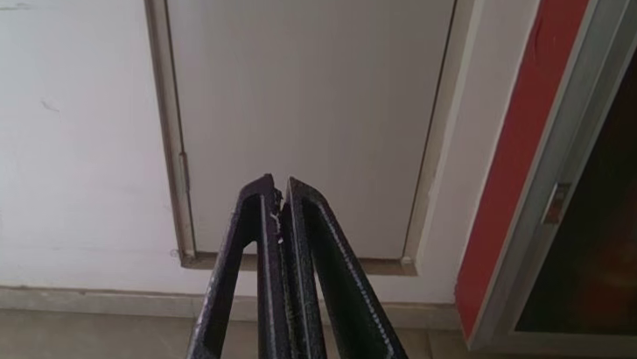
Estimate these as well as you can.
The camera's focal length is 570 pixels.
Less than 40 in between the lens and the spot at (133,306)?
No.
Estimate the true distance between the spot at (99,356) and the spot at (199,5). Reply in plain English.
The estimated distance from the spot at (199,5) to the spot at (99,356) is 34.9 in.
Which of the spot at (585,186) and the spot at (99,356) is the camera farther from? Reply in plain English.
Depth comparison of the spot at (585,186) and the spot at (99,356): the farther is the spot at (99,356).
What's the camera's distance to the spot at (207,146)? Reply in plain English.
From the lens, the spot at (207,146) is about 47.0 in away.
